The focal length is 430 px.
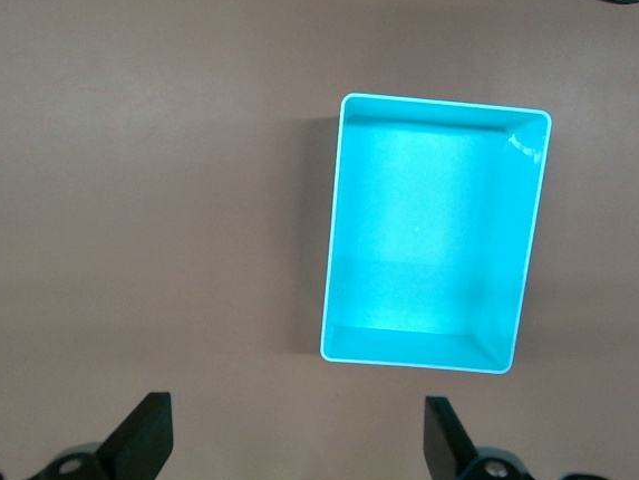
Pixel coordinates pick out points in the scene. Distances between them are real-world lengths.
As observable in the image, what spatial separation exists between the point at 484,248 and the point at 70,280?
0.600 meters

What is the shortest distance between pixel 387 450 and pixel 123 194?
549 millimetres

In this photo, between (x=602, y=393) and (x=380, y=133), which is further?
(x=602, y=393)

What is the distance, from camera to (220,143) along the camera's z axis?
0.596 metres

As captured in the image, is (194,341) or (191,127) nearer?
(191,127)

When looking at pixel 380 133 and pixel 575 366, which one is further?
pixel 575 366

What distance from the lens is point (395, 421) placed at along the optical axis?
655 millimetres

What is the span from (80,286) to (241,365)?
261 mm

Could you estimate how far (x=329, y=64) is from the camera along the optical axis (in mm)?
576

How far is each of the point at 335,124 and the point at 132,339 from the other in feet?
1.417

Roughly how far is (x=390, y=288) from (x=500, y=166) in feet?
0.749

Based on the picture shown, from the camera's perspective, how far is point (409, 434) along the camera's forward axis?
65.8 cm

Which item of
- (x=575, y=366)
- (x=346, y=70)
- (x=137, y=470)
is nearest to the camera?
(x=137, y=470)

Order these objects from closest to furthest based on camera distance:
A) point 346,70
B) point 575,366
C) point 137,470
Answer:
point 137,470
point 346,70
point 575,366

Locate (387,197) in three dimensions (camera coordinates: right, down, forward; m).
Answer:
(0.095, -0.060, 0.602)

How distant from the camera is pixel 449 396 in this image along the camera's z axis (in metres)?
0.646

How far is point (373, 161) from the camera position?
0.595 m

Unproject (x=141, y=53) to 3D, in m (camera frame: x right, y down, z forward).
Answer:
(-0.237, -0.249, 0.580)

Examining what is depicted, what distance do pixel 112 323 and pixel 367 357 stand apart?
0.381 m

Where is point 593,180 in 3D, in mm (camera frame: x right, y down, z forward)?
(384, -84, 590)

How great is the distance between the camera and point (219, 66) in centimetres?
58.0

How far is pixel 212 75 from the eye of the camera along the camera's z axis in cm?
58.3

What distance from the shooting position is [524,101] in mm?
577
